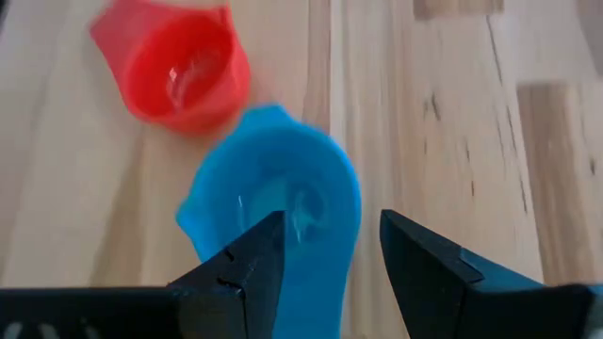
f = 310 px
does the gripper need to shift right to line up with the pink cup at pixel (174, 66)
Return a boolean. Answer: False
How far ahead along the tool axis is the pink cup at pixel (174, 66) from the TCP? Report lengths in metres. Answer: Roughly 0.076m ahead of the tips.
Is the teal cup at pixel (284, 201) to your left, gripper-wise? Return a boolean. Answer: True
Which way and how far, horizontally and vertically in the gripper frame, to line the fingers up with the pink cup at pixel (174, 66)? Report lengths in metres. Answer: Move the gripper 0.082m left and 0.050m up.
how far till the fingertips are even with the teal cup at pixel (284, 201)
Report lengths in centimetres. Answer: Roughly 3.0cm ahead of the tips.
